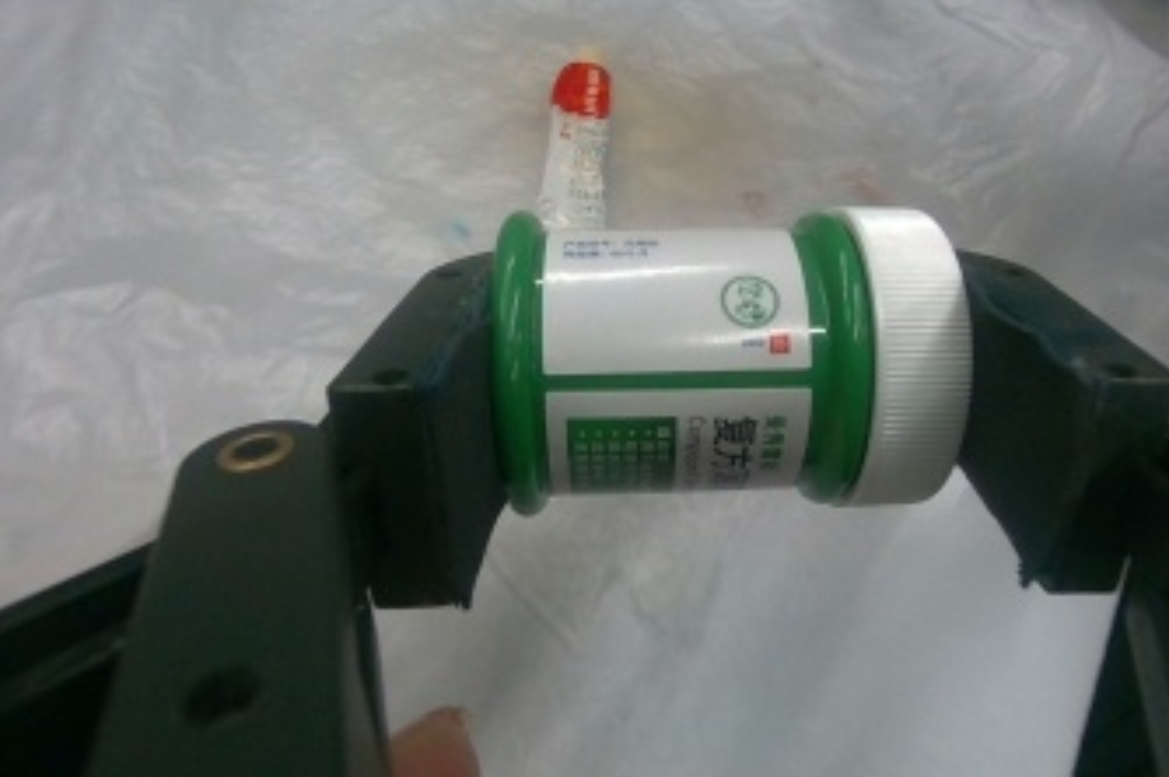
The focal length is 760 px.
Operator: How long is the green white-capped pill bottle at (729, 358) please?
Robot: ~51 millimeters
